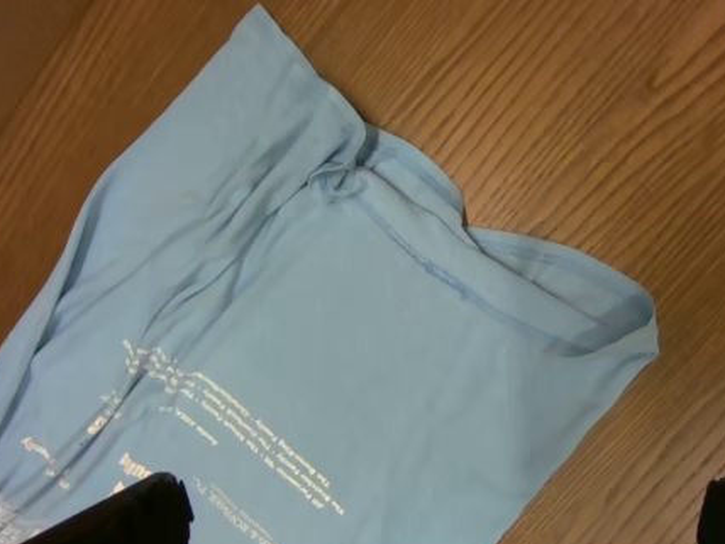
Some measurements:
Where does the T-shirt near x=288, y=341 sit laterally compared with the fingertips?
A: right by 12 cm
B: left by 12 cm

B

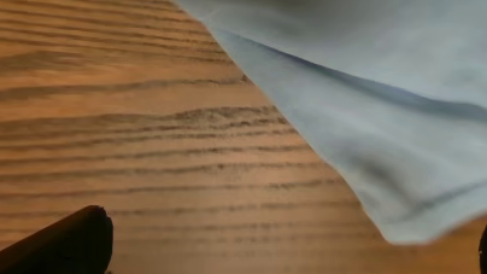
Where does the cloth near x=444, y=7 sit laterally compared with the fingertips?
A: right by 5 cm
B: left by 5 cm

A

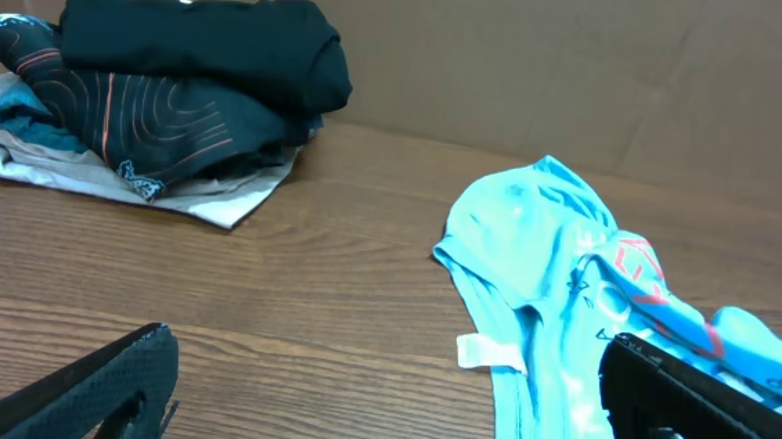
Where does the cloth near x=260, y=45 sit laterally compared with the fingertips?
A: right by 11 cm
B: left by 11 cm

B

